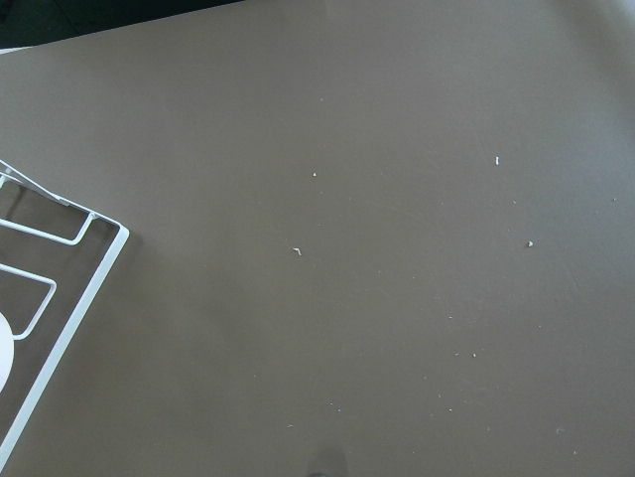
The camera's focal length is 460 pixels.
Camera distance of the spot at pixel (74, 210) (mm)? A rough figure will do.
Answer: 357
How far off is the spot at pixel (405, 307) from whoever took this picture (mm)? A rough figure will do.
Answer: 341
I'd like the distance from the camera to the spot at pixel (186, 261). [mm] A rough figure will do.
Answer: 349
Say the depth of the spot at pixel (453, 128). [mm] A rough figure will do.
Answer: 380
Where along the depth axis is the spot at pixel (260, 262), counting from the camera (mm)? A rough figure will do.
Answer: 349
